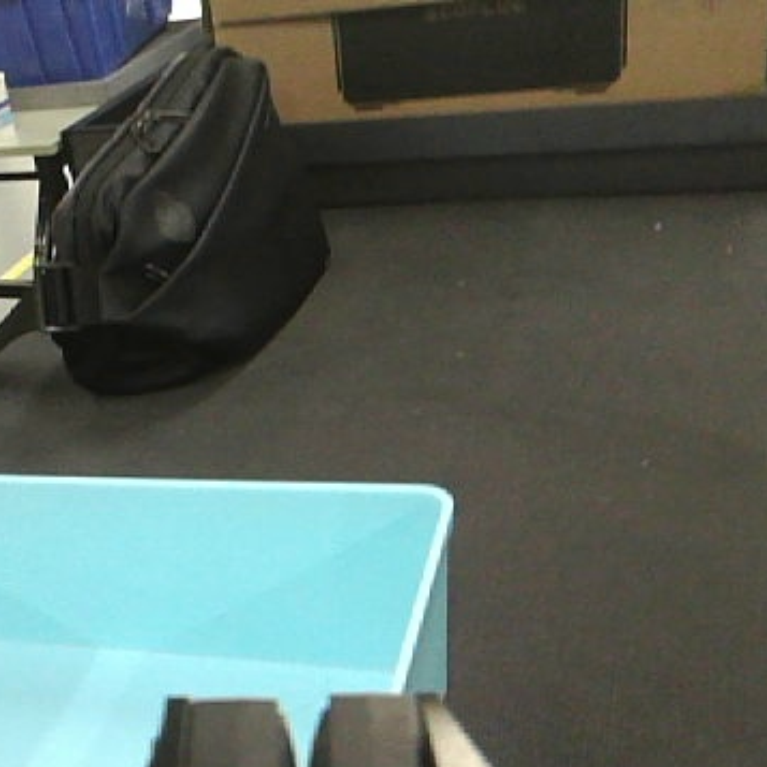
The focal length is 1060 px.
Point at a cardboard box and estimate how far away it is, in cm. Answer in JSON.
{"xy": [690, 48], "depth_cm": 89.6}
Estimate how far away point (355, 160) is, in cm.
99.5
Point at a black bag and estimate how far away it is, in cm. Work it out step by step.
Position in the image: (190, 248)
Edge pixels: (127, 121), (217, 365)
Apparent size = sqrt((217 - 127)**2 + (365 - 121)**2) = 260 px
Actual size ~ 18.7 cm
Distance = focal length * actual size / apparent size = 1060 * 18.7 / 260 = 76.2 cm
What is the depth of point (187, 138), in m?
0.766
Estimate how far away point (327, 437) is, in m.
0.695
